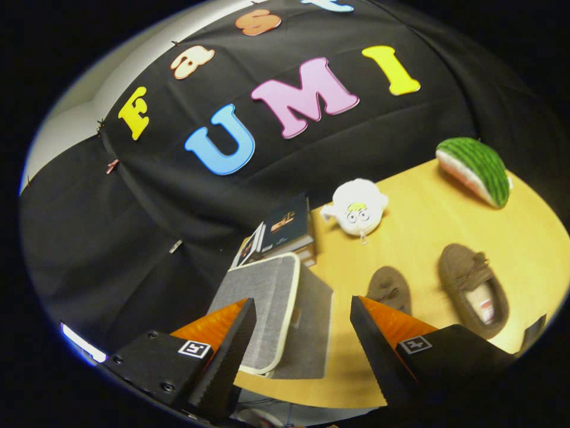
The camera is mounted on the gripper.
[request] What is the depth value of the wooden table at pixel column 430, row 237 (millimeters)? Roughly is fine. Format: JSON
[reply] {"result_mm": 366}
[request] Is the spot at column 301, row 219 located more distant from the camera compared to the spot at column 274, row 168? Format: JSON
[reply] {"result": false}
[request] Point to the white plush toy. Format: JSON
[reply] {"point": [357, 208]}
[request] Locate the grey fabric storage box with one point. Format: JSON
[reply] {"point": [275, 309]}
